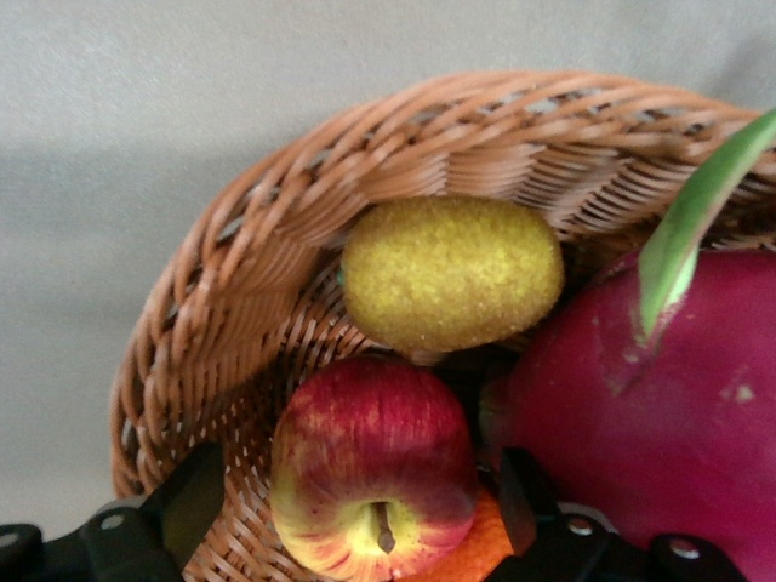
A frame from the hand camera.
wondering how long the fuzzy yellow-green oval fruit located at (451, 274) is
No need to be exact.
0.06 m
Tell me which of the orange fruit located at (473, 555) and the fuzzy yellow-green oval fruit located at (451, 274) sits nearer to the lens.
the fuzzy yellow-green oval fruit
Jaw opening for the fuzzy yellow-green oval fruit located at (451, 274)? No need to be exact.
0.04 m
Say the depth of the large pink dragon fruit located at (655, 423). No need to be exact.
0.10 m
